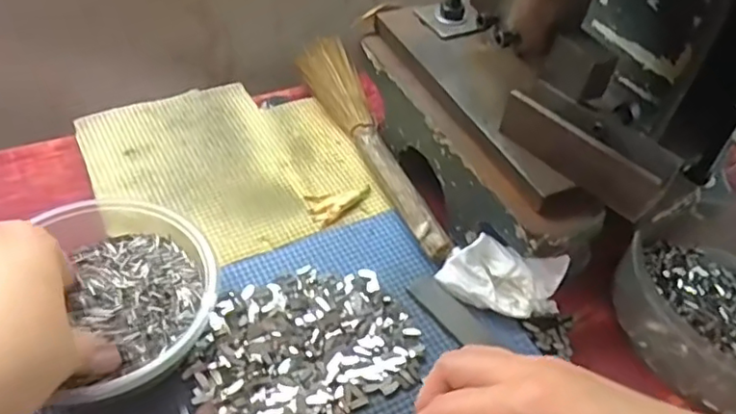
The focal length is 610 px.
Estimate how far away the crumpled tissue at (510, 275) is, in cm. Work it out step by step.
Opposite edges: (433, 277), (558, 310)
Physical size across the line of sight ~ 7.5 cm
Size in the image = sqrt((558 - 433)**2 + (310 - 277)**2) = 129 px
Depth = focal length * physical size / size in the image = 610 * 7.5 / 129 = 35.5 cm
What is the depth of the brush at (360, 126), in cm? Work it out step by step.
Opposite edges: (313, 42), (435, 262)
Physical size across the line of sight ~ 18.2 cm
Size in the image = sqrt((435 - 313)**2 + (262 - 42)**2) = 252 px
Depth = focal length * physical size / size in the image = 610 * 18.2 / 252 = 44.1 cm
